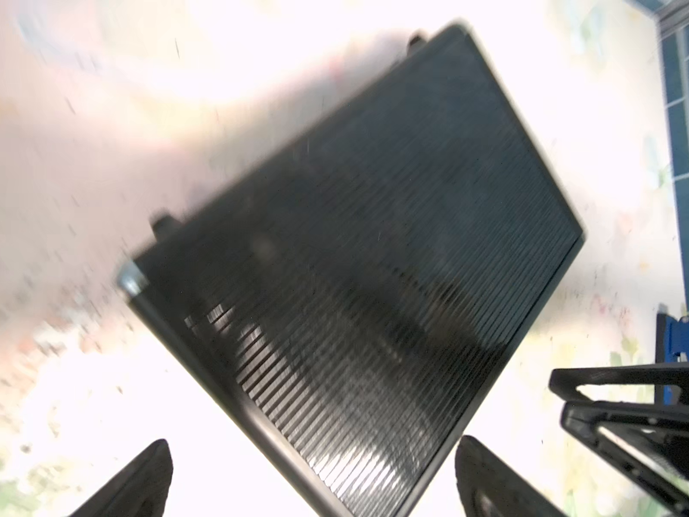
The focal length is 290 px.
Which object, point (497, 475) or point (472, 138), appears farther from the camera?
point (472, 138)

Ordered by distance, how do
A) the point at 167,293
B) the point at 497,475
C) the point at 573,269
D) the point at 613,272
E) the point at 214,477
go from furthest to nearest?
1. the point at 613,272
2. the point at 573,269
3. the point at 214,477
4. the point at 167,293
5. the point at 497,475

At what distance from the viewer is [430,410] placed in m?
0.183

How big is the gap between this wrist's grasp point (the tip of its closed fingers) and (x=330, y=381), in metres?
0.062

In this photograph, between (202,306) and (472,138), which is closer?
(202,306)

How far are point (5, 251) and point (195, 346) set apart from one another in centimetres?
12.6

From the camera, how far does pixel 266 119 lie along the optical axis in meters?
0.217

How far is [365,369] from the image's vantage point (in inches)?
6.51

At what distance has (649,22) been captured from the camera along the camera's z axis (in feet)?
1.764

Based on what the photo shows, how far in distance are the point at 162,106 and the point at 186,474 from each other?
22.4cm

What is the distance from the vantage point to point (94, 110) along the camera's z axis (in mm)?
167

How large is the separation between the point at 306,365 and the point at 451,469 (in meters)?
0.205

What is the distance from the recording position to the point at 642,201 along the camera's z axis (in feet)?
1.542

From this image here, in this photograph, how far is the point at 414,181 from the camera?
0.194 meters

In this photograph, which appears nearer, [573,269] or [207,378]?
[207,378]

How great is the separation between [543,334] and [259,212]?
34.0 cm

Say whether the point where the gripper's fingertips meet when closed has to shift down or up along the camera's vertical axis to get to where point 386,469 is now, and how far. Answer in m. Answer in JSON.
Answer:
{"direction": "down", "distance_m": 0.060}

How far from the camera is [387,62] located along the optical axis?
27.5 centimetres

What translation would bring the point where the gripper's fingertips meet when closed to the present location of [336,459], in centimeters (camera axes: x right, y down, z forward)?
(0.4, 4.8, 5.9)

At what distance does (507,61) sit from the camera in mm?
357

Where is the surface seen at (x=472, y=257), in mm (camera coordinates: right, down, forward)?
(87, 0, 210)

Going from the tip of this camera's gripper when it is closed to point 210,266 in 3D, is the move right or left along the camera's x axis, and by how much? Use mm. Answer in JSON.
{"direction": "left", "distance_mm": 55}

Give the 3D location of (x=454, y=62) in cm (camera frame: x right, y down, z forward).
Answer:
(7.7, -13.2, 22.1)

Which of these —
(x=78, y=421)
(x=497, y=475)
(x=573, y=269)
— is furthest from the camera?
(x=573, y=269)

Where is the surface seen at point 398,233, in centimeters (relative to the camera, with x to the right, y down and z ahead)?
(3.3, -1.4, 18.4)

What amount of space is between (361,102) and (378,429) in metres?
0.182

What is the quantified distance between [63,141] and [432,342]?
0.829 ft
